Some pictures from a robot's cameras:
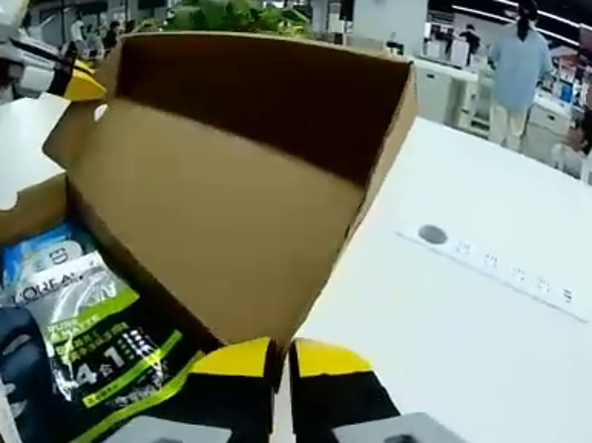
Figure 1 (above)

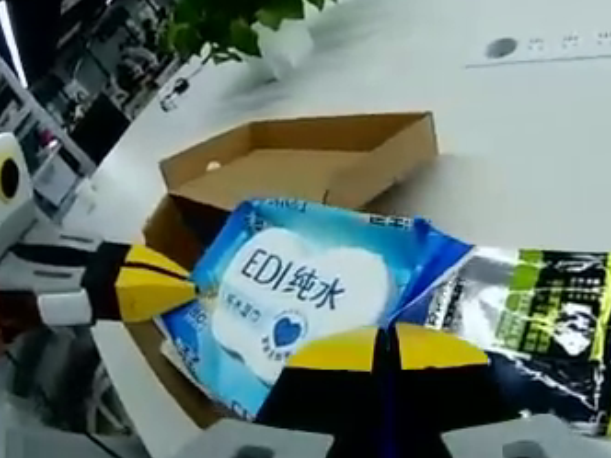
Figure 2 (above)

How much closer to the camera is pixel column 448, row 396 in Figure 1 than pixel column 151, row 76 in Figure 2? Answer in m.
5.378 m.

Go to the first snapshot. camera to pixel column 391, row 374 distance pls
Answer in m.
Roughly 0.233 m.

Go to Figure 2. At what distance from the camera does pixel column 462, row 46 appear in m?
Roughly 0.422 m.

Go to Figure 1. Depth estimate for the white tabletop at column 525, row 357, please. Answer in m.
Roughly 0.235 m.

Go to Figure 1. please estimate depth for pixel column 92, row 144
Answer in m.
Roughly 0.268 m.

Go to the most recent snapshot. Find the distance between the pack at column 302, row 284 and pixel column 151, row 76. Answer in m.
Roughly 6.429 m.

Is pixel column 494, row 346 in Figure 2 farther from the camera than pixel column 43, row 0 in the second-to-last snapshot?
No.

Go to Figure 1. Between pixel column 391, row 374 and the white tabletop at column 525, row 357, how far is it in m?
Roughly 0.145 m.

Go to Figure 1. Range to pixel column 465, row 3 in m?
Roughly 4.477 m.

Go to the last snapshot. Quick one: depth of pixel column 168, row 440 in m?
Roughly 0.367 m.

